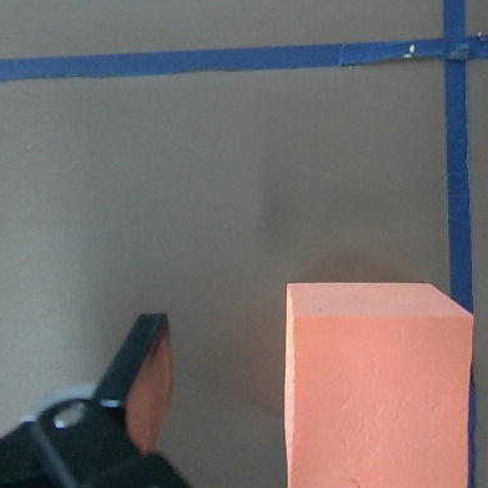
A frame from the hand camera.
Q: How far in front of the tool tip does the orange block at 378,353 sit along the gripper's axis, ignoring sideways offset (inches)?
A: 1.2 inches
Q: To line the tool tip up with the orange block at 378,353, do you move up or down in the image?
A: down
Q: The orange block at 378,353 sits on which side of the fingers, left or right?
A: right
